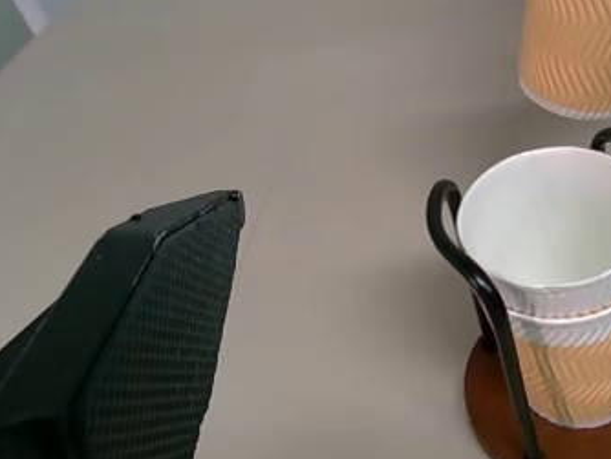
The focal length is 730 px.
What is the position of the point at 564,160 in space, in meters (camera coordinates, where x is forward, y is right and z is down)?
(0.272, 0.102, -0.027)

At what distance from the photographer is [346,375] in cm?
36.9

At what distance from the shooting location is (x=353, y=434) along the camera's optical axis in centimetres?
34.6

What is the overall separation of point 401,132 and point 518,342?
0.25 m

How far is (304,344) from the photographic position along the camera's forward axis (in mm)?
391

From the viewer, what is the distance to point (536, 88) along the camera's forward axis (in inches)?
12.07

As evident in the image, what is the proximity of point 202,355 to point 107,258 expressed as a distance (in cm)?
2.0

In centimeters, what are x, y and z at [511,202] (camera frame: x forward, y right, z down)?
(28.2, 8.3, -1.1)

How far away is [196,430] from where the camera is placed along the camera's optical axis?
0.293 feet

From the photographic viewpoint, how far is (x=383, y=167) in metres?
0.47

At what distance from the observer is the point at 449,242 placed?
0.24 metres

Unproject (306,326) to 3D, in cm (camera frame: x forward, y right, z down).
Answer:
(39.9, 0.2, 5.2)

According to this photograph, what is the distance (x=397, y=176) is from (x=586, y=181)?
197mm

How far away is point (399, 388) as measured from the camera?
0.35 meters

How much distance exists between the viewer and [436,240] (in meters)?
0.24
